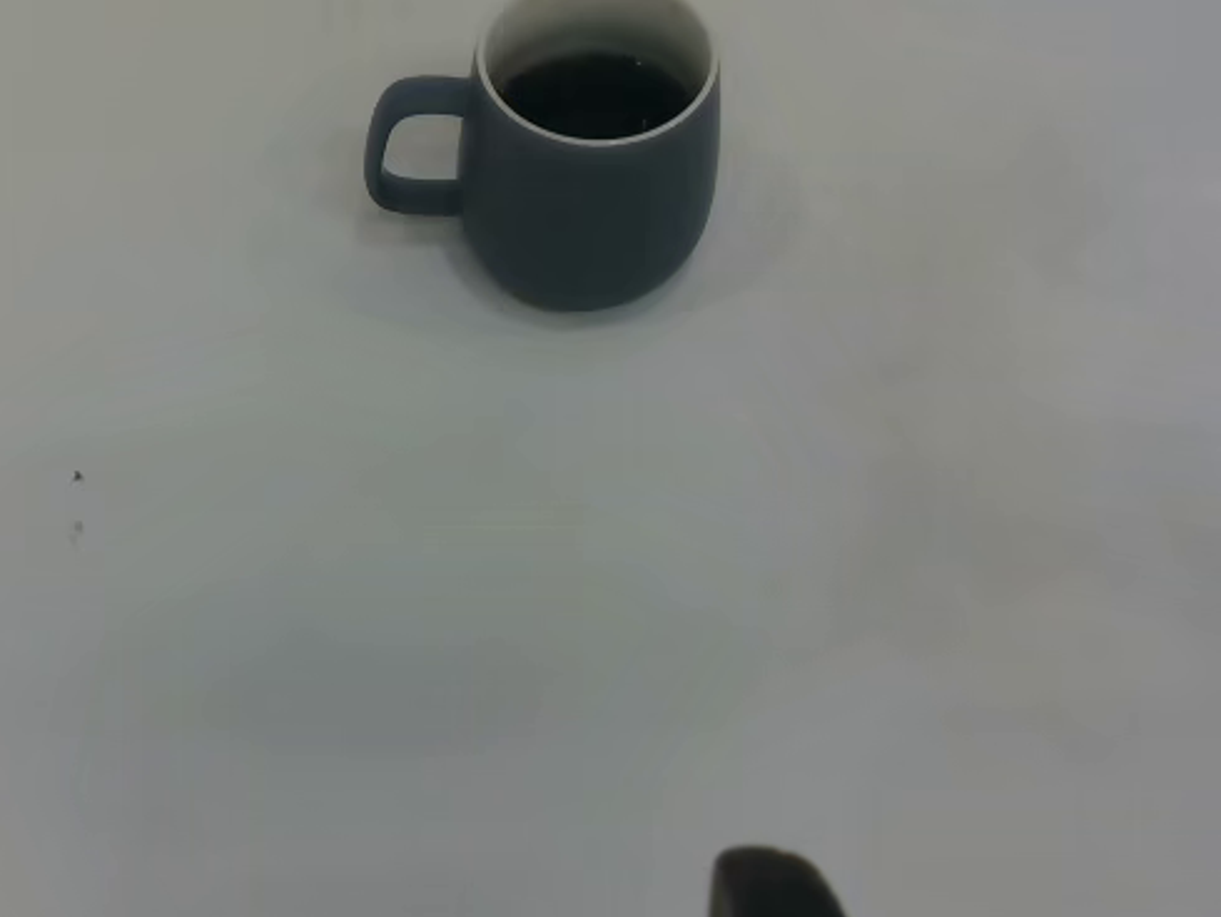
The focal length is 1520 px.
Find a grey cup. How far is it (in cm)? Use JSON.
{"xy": [581, 223], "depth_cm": 53.2}
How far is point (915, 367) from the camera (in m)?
0.569
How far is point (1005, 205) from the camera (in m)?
0.599
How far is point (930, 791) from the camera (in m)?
0.498
